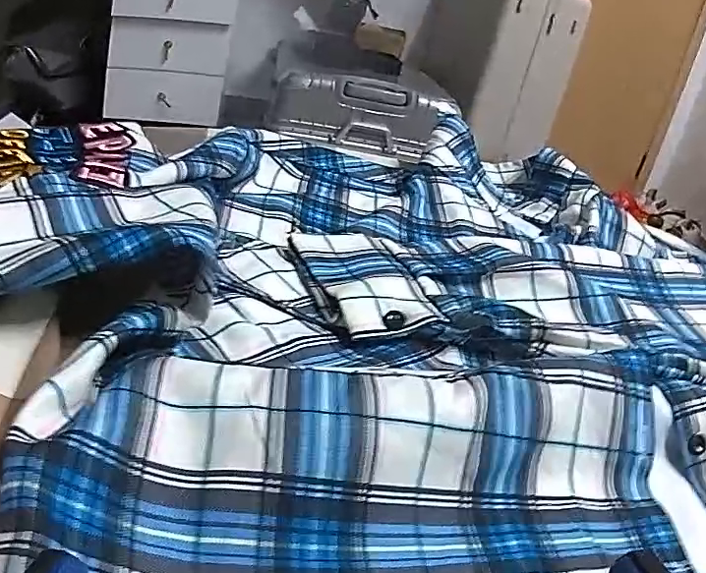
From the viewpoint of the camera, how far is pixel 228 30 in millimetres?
1389

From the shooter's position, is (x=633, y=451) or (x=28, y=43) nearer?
(x=633, y=451)

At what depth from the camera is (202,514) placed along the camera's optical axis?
0.169m

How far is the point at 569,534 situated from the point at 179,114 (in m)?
1.496

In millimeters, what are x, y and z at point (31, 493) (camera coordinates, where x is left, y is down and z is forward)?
(93, 56, 148)

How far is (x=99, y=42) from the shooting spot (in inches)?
56.76

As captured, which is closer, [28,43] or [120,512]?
[120,512]

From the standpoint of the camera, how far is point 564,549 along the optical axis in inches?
7.62

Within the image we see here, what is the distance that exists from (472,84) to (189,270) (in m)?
1.468

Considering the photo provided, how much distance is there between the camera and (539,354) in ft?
0.930

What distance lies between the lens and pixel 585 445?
0.228 meters

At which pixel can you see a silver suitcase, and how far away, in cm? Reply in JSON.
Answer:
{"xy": [348, 103], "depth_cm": 131.0}

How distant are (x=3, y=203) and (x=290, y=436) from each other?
0.483 feet

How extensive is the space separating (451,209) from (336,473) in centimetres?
27.7

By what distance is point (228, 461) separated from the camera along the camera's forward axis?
181 millimetres

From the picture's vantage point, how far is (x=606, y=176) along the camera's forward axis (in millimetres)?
2163

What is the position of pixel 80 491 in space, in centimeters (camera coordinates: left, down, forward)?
(8.1, 5.8, 15.7)

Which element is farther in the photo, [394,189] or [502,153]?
[502,153]
